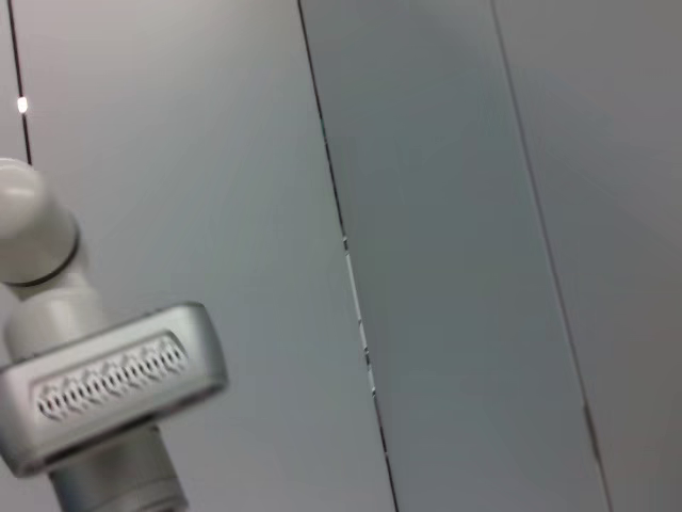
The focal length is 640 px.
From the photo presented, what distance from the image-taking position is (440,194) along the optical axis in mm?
725

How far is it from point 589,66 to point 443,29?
211mm

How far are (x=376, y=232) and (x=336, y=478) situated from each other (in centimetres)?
33.8

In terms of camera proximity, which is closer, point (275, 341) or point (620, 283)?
point (620, 283)

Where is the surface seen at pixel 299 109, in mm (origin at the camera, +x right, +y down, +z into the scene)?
(-72, -223, 968)

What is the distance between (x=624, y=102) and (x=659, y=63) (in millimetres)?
38

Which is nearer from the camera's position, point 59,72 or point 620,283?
point 620,283

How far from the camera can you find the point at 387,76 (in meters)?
0.803

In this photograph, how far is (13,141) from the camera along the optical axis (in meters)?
0.802

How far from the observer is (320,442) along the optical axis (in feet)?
2.880

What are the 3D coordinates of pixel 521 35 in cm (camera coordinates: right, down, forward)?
(15.7, -20.2, 59.1)

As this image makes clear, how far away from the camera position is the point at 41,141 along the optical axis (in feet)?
2.678

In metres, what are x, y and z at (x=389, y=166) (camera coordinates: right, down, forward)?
(0.052, -0.116, 0.819)

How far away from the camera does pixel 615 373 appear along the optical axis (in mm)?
534

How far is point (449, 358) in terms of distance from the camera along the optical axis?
2.449ft

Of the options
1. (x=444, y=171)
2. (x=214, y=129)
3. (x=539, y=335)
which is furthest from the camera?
(x=214, y=129)

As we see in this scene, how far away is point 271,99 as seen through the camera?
37.53 inches

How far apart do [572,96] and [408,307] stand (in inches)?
13.86

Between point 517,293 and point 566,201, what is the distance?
0.111 metres

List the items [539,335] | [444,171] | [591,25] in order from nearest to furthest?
[591,25]
[539,335]
[444,171]

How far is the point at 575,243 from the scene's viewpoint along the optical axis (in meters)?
0.556

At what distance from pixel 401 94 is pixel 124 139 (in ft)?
1.212

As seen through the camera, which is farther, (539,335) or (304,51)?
(304,51)
